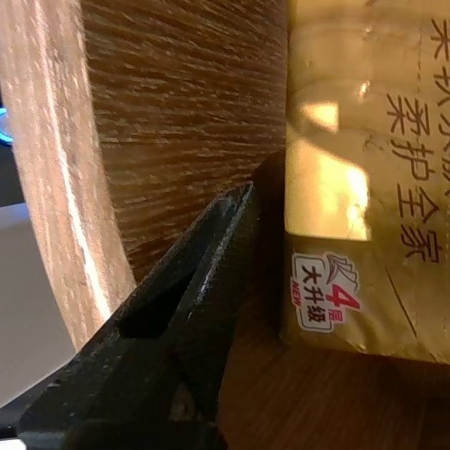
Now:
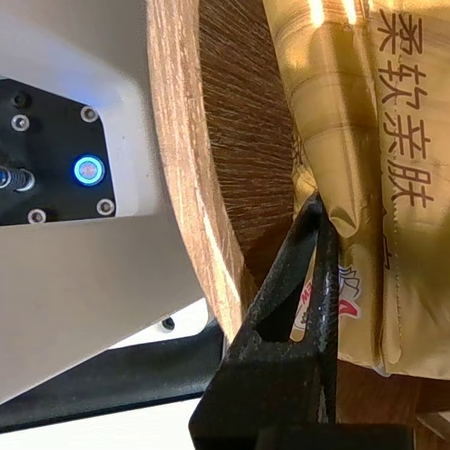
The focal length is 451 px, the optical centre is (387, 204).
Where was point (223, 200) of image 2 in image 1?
[123, 234]
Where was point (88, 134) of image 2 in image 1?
hidden
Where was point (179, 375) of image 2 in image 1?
hidden
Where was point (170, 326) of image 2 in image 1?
hidden
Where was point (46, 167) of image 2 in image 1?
out of view
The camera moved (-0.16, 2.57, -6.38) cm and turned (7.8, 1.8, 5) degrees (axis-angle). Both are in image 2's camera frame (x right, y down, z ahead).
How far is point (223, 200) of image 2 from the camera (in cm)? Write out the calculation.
Match in image 1: (123, 234)
Lens distortion: too large to triangulate
Estimated depth ~ 15.5 cm
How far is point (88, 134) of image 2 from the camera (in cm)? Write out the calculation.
Match in image 1: hidden, so can't triangulate
Estimated depth ~ 25.4 cm
